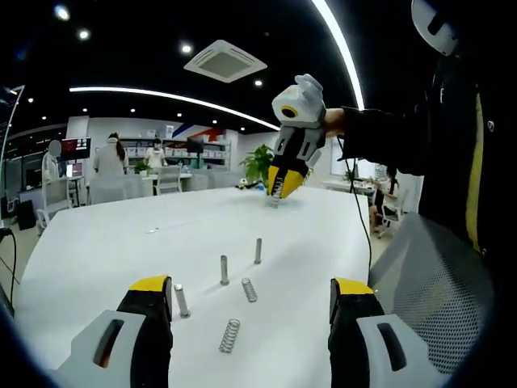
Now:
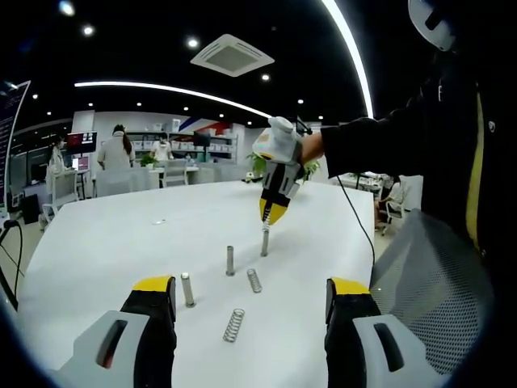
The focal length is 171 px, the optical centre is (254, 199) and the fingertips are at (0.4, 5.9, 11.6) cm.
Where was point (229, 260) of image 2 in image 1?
[223, 270]
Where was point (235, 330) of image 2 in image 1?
[231, 340]
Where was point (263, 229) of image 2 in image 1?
[256, 238]
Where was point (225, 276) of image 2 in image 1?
[220, 285]
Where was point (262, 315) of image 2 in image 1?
[258, 325]
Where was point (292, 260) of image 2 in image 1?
[287, 267]
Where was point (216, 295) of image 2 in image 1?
[211, 305]
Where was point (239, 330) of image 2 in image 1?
[235, 341]
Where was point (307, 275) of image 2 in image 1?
[304, 281]
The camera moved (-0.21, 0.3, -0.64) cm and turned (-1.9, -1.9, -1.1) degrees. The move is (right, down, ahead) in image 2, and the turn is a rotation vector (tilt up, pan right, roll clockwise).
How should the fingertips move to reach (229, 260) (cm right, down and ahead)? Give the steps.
Same point in image 1: (223, 270)
Lens distortion: small
Corrected for the turn = (223, 270) rotated by (1.9, 1.9, 1.1) degrees = (228, 263)
Parallax in y = 263 − 260 = 3 px, too small to triangulate
Depth by eye ≈ 28.5 cm
Right of the camera ≈ -4.4 cm
Down from the camera ≈ 10.7 cm
From the fingertips = (right, down, depth) − fingertips = (-4.4, 10.7, 28.5) − (0.4, 5.9, 11.6) = (-4.8, 4.8, 16.9) cm
If I closed now, would that point be between the fingertips? no
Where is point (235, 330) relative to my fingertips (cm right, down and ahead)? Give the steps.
Same point in image 1: (231, 340)
Lens distortion: too large to triangulate
Depth by eye ≈ 17.2 cm
Right of the camera ≈ -2.5 cm
Down from the camera ≈ 16.7 cm
From the fingertips = (right, down, depth) − fingertips = (-2.5, 16.7, 17.2) − (0.4, 5.9, 11.6) = (-2.9, 10.8, 5.6) cm
If I closed now, would that point be between the fingertips? no
